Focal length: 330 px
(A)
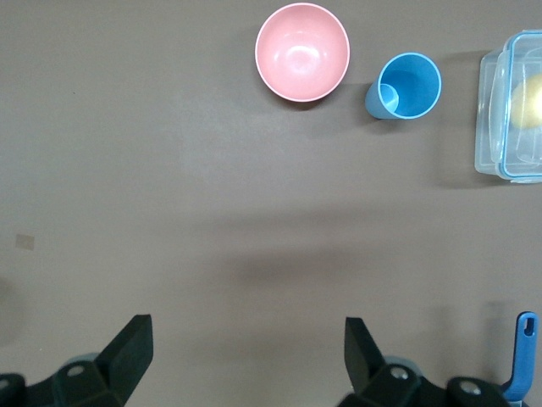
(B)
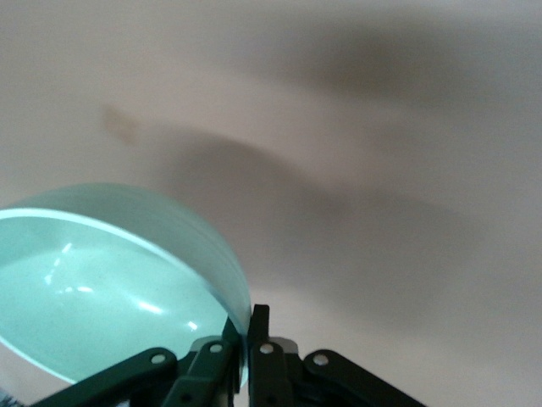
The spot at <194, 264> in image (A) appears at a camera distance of 555 mm.
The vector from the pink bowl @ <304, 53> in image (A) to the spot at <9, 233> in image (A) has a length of 564 mm.
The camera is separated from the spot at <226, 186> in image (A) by 540 mm.
